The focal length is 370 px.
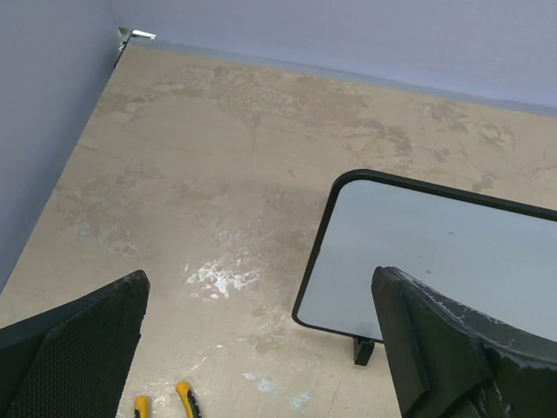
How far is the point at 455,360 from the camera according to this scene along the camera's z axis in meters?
0.079

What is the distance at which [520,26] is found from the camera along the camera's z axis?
1.664ft

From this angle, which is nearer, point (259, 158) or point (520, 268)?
point (520, 268)

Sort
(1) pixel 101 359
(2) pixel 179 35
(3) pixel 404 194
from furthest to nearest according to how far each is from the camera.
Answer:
(2) pixel 179 35, (3) pixel 404 194, (1) pixel 101 359

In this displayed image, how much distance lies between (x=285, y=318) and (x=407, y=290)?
30.1 cm

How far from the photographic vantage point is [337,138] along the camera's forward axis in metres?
0.523

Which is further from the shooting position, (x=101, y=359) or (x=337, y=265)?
(x=337, y=265)

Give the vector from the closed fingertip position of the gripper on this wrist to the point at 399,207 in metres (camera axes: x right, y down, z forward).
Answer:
(0.084, -0.026, 0.096)

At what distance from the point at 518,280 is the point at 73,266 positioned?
16.77 inches

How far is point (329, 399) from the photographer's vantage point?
366 mm

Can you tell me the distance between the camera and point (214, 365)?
1.224 ft

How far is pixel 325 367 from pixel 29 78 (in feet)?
1.477

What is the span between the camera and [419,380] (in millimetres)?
98

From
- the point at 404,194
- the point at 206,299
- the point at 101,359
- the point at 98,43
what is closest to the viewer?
the point at 101,359

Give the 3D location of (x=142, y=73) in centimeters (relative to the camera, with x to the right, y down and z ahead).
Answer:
(-20.1, -19.9, 55.5)

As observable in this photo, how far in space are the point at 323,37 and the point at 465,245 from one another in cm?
42.8

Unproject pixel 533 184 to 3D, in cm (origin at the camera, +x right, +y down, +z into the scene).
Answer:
(35.8, -3.5, 51.2)

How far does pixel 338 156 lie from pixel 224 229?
0.612 ft

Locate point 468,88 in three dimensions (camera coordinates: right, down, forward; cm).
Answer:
(31.1, -19.7, 60.2)

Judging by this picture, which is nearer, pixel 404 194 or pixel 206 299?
pixel 404 194

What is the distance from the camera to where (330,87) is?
57.0 cm

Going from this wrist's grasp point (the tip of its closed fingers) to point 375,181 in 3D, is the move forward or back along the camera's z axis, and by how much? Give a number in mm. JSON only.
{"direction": "forward", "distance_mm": 84}

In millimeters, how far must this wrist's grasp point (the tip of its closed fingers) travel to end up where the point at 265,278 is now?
277

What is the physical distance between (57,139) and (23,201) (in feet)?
0.303

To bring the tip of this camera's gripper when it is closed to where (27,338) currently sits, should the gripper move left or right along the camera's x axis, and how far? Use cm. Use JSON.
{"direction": "left", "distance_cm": 4.6}

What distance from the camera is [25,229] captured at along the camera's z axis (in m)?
0.434

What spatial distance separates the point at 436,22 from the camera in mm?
520
